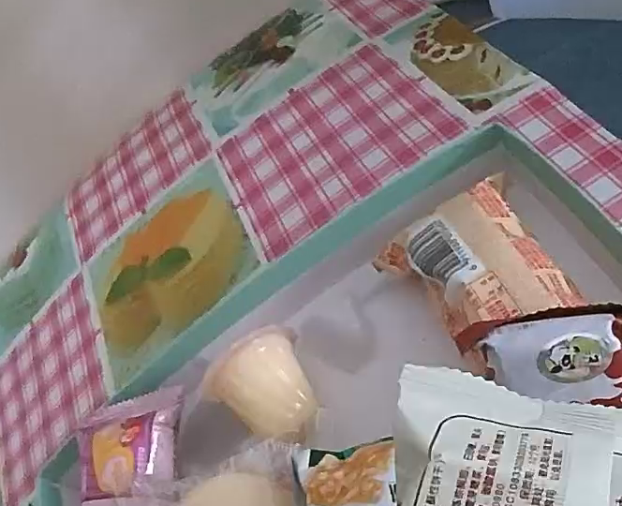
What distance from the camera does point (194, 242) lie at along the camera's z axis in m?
0.340

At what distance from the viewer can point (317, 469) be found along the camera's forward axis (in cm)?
17.1

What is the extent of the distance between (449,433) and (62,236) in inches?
15.10

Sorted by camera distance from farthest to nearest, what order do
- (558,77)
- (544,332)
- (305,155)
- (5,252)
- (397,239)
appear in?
(5,252)
(305,155)
(558,77)
(397,239)
(544,332)

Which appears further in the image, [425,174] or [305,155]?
[305,155]

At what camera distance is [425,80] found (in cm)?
32.2

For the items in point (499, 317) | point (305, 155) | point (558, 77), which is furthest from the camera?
point (305, 155)

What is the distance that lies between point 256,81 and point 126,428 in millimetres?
250

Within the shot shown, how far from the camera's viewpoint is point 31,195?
471 millimetres

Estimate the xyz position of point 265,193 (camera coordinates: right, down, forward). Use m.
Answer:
(-0.027, -0.034, 0.331)

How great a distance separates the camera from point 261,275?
25.5cm

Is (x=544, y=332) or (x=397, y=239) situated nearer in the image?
(x=544, y=332)

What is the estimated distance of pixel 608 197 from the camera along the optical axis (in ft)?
0.731

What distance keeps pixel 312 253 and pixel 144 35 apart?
0.288 metres

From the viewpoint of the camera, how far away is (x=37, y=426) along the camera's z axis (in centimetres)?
34.2

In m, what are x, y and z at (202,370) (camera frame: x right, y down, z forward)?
(-0.053, 0.053, 0.269)

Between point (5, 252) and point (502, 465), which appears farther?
point (5, 252)

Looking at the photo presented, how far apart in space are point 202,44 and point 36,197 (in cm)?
18.8

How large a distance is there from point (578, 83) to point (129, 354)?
0.283 meters

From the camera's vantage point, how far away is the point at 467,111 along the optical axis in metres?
0.290

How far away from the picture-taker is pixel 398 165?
289mm

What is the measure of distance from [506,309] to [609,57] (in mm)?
186

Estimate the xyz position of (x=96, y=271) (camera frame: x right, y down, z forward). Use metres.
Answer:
(-0.148, 0.005, 0.379)
